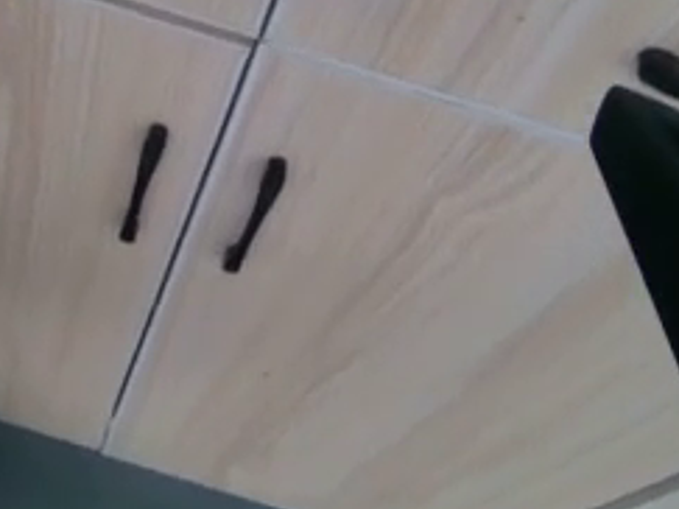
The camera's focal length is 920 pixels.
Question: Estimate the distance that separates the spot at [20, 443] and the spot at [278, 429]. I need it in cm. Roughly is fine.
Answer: 36 centimeters.

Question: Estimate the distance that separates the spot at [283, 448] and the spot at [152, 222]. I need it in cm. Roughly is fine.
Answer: 46 centimeters.

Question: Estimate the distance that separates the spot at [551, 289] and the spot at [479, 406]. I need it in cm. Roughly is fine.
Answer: 22 centimeters.

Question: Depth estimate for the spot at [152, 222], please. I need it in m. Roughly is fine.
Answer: 0.64 meters.

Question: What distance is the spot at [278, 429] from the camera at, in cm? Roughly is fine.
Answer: 98 centimeters.

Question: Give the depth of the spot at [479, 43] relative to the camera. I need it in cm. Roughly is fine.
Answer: 44 centimeters.

